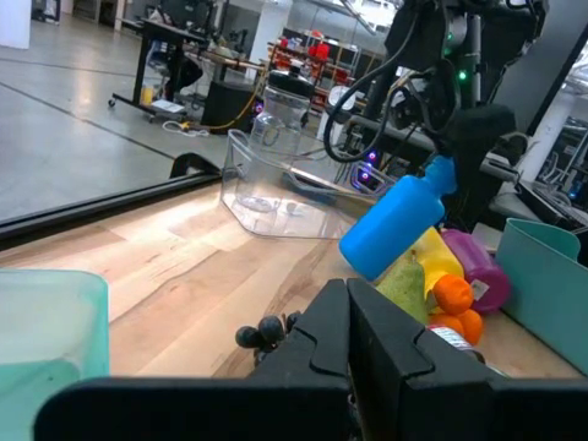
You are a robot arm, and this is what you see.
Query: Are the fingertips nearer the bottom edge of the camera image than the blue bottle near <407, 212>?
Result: Yes.
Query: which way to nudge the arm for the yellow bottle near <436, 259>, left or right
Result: Right.
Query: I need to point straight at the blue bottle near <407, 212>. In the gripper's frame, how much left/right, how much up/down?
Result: Right: 10.5 cm, then down: 9.6 cm.
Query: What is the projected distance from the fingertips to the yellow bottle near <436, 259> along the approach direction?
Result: 35.1 cm.
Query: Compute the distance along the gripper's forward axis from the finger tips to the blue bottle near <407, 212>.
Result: 36.1 cm.
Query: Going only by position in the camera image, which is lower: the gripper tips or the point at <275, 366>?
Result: The point at <275, 366>.
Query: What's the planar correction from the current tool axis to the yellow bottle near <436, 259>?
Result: Right: 14.4 cm, then down: 15.3 cm.
